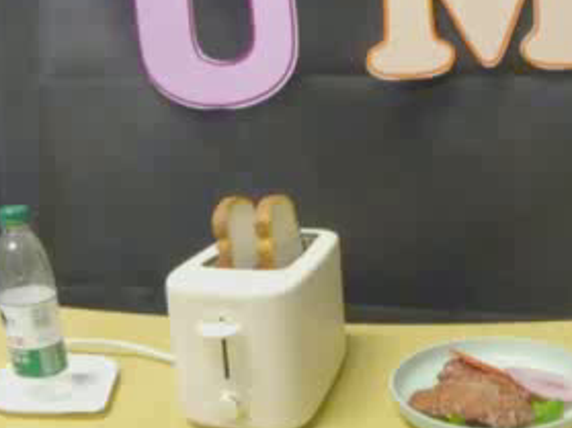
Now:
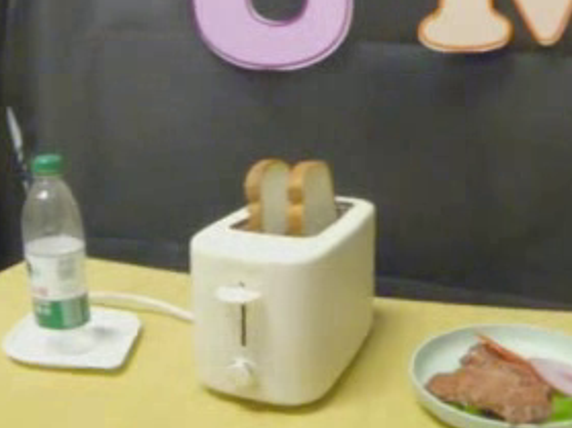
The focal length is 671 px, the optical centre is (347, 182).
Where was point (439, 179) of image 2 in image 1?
[394, 205]
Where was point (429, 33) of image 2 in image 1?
[376, 63]
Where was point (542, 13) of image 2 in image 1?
[483, 36]
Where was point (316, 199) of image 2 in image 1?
[283, 232]
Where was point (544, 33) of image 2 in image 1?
[486, 56]
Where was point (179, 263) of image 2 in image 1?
[149, 305]
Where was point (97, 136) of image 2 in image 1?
[52, 186]
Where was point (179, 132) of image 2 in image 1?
[134, 177]
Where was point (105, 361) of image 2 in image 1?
[88, 405]
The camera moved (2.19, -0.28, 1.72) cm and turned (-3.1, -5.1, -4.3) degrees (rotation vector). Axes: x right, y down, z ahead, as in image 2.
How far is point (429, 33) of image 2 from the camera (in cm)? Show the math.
In image 1: (376, 63)
Lens distortion: too large to triangulate
Depth by eye ≈ 84.6 cm
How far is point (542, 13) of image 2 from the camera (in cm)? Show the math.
In image 1: (483, 36)
Lens distortion: too large to triangulate
Depth by eye ≈ 79.8 cm
